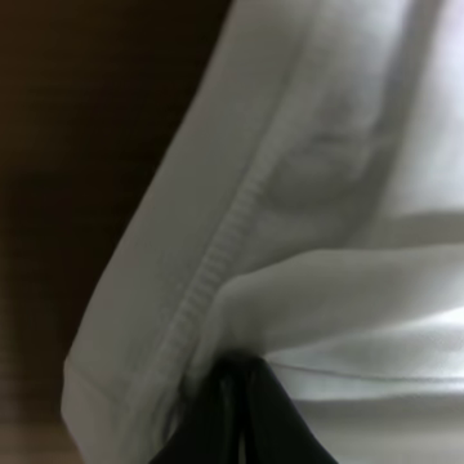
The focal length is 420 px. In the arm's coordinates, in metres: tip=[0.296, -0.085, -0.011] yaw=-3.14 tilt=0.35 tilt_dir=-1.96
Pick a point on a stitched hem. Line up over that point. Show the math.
Stitched hem: pixel (213, 276)
Where the gripper would land: (234, 374)
Error right in the picture ≈ -0.005 m
Error up in the picture ≈ 0.025 m
Picture right, in the arm's axes = (cos(yaw), sin(yaw)) = (cos(-3.14), sin(-3.14)) = (-1.000, -0.002)
Picture up, in the arm's axes = (-sin(yaw), cos(yaw)) = (0.002, -1.000)
Move = error right * picture right + error up * picture up = -0.005 * (-1.000, -0.002) + 0.025 * (0.002, -1.000) = (0.005, -0.025) m
Goal = tip + move = (0.296, -0.085) + (0.005, -0.025) = (0.301, -0.110) m
Distance to move = sqrt(0.005^2 + (-0.025)^2) = 0.025 m
Already lined up (within 0.02 m)? 0.025 >= 0.02, so no
